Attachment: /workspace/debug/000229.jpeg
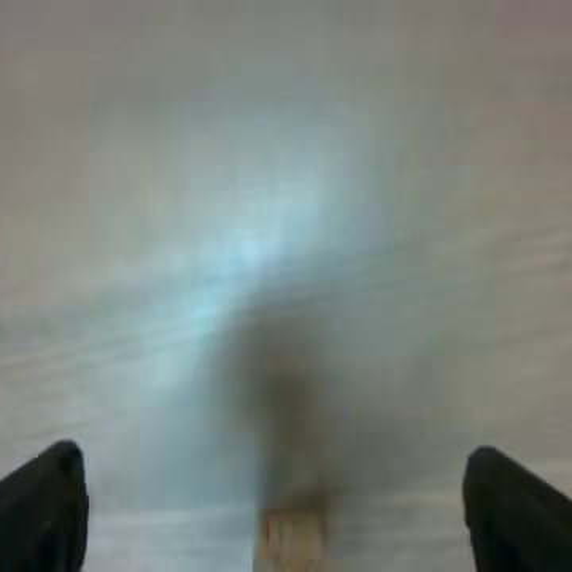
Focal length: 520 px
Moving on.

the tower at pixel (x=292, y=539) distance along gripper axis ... 3.6 inches
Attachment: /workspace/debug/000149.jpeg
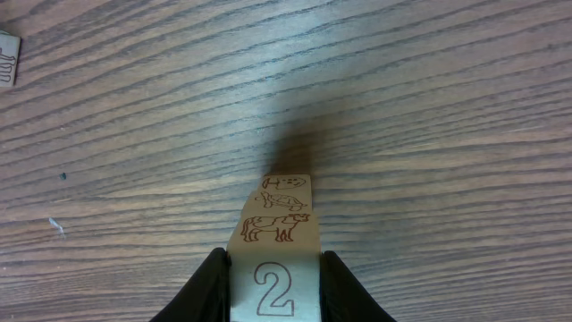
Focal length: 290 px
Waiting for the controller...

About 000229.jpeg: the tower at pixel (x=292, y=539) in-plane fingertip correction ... right: 0.1 inches and down: 5.2 inches
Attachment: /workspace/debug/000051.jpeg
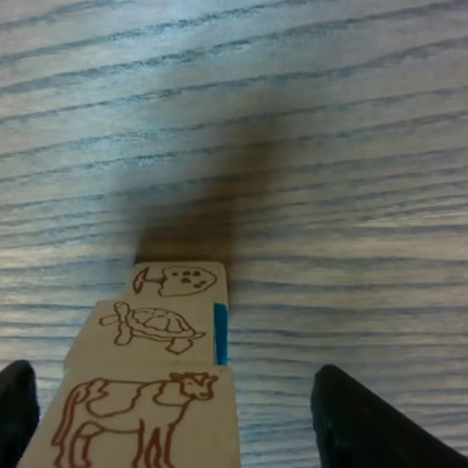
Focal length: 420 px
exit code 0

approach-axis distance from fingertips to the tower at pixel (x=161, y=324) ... 0.4 inches
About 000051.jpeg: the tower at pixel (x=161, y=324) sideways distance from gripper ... left: 0.2 inches
